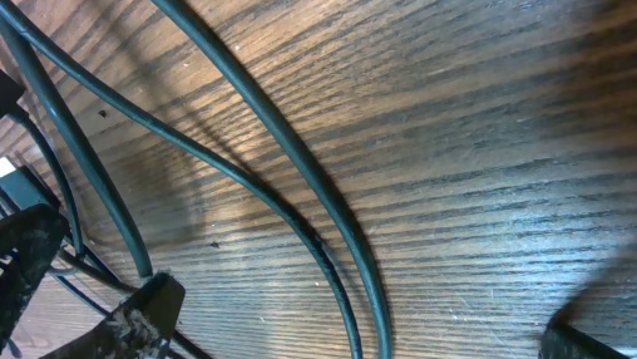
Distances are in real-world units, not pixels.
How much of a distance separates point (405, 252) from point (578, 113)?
52mm

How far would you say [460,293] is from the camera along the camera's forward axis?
0.099m

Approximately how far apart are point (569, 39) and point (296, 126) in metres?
0.059

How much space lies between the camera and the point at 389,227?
10.0 centimetres

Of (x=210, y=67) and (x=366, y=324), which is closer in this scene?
(x=210, y=67)

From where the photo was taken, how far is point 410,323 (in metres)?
0.114

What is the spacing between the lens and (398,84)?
0.080 m

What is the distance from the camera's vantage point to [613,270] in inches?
2.98

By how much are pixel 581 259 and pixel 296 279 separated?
8.2cm

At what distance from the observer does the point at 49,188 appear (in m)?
0.190

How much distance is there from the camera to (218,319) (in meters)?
0.175

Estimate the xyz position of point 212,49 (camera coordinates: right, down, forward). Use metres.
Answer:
(-0.024, -0.030, 0.096)

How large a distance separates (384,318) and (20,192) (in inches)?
7.07

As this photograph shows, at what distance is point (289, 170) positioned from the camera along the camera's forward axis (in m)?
0.107

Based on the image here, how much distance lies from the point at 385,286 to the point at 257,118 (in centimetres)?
5.7

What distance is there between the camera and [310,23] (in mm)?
83

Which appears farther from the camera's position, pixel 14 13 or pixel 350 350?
pixel 350 350

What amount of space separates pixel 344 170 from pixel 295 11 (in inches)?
1.43

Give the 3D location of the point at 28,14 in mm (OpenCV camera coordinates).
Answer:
(-86, -49, 128)

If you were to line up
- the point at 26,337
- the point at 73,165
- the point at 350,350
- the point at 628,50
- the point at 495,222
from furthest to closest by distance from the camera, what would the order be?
1. the point at 26,337
2. the point at 73,165
3. the point at 350,350
4. the point at 495,222
5. the point at 628,50

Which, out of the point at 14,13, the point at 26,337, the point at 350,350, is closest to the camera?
the point at 14,13

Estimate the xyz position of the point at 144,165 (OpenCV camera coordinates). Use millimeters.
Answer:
(-57, -5, 140)

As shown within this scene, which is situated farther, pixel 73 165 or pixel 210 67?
pixel 73 165
